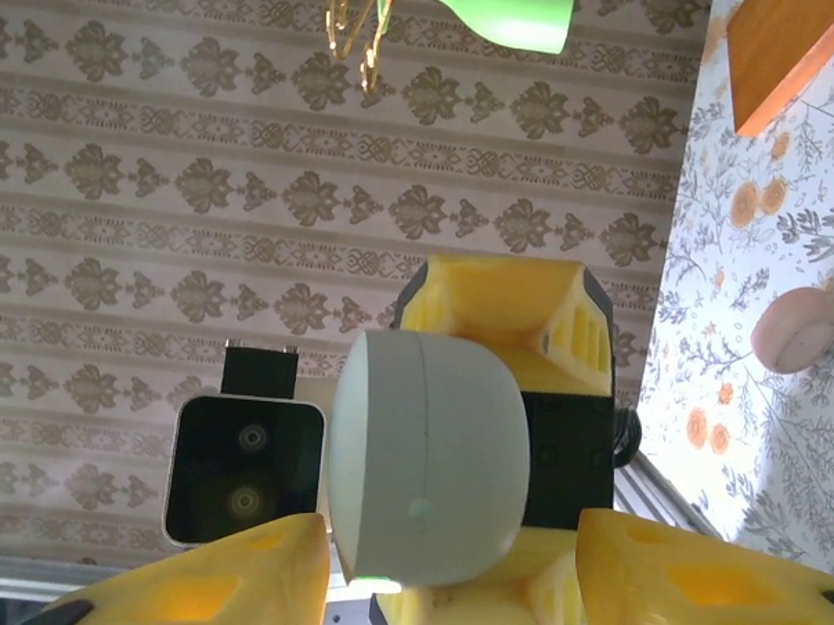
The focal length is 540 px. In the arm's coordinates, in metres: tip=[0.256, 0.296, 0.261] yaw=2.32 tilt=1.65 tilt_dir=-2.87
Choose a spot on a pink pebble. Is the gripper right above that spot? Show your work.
Pink pebble: pixel (795, 331)
Going straight down, the gripper lands at: (528, 548)
Error right in the picture ≈ 0.077 m
Error up in the picture ≈ 0.236 m
Picture right, in the arm's axes = (cos(yaw), sin(yaw)) = (cos(2.32), sin(2.32)) = (-0.681, 0.732)
Picture up, in the arm's axes = (-sin(yaw), cos(yaw)) = (-0.732, -0.681)
Move = error right × picture right + error up × picture up = 0.077 × (-0.681, 0.732) + 0.236 × (-0.732, -0.681) = (-0.225, -0.104) m
Goal = tip + move = (0.256, 0.296) + (-0.225, -0.104) = (0.031, 0.192) m
Distance to move = √((-0.225)² + (-0.104)²) = 0.248 m
Lined up (within 0.02 m)? 0.248 ≥ 0.02, so no
